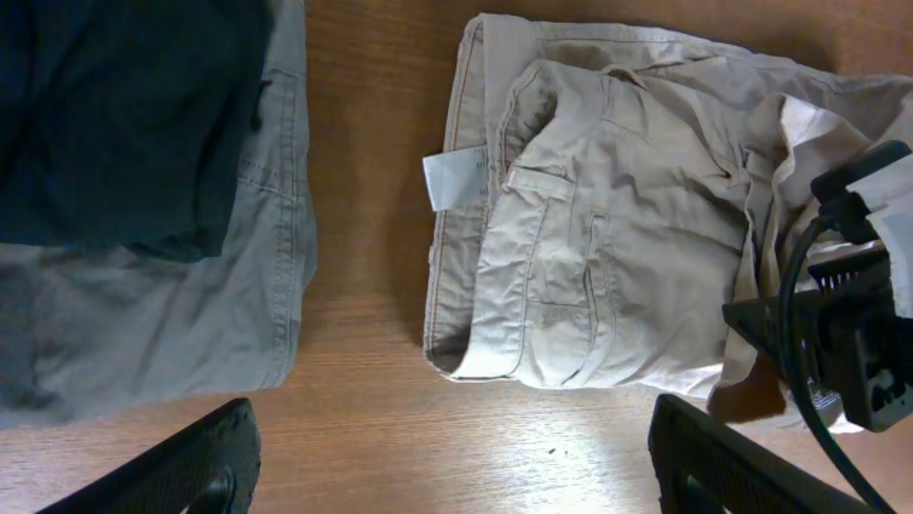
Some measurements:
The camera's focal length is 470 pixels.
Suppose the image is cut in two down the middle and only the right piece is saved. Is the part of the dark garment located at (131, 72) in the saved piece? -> no
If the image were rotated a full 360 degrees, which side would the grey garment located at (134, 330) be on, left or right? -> left
